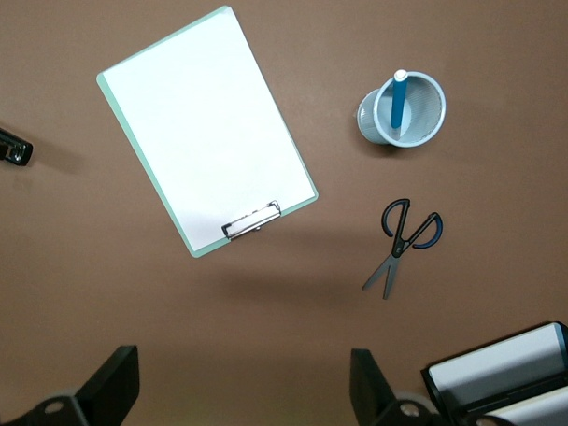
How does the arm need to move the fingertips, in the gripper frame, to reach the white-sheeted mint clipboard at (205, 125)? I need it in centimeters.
left by 8.3, up by 16.4, forward by 39.7
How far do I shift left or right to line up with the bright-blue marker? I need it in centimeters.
right by 17.2
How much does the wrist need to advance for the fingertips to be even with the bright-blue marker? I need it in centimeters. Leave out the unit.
30.7
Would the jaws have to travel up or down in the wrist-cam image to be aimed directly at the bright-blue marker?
up
